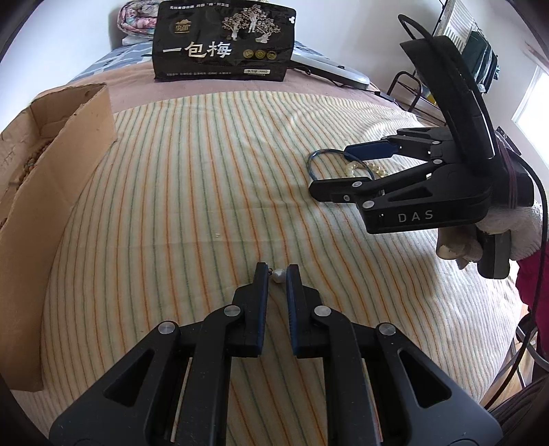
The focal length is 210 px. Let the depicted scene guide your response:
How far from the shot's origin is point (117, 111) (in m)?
0.194

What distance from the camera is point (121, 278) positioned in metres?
0.100

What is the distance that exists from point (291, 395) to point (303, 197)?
140mm

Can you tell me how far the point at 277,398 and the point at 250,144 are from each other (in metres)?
0.199

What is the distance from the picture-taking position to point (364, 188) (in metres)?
0.129

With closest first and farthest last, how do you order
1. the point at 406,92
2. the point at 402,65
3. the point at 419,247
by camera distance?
1. the point at 419,247
2. the point at 402,65
3. the point at 406,92

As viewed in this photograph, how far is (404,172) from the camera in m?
0.118

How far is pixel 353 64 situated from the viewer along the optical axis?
4.745 ft

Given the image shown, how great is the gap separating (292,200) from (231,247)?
0.202 feet

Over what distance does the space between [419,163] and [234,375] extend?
340 mm

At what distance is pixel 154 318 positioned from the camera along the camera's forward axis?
0.093 metres

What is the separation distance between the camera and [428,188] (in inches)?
3.72

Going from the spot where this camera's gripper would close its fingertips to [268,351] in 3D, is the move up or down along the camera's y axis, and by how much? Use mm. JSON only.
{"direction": "down", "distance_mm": 39}

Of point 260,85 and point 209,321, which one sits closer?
point 209,321

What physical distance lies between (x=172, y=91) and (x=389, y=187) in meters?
0.297

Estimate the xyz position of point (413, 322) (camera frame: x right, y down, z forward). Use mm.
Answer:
(106, 81, 121)

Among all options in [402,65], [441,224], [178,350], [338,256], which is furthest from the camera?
[402,65]

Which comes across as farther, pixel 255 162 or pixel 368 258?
pixel 255 162

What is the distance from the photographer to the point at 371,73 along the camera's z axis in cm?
155.3

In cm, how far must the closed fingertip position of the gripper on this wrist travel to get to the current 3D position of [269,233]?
2.6

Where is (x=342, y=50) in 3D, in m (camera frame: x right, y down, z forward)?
(0.576, -1.408, 1.321)

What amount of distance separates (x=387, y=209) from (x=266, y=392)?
11.9 centimetres

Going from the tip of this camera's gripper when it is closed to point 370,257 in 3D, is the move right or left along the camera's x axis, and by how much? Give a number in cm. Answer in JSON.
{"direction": "right", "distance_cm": 7.2}

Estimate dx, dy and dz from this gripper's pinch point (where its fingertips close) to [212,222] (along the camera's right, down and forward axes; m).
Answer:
(-0.041, -0.031, 0.005)

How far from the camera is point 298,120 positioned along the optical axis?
23.8 cm

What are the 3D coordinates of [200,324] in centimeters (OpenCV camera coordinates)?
(-3.0, 4.4, 7.4)

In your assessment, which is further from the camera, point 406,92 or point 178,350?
point 406,92
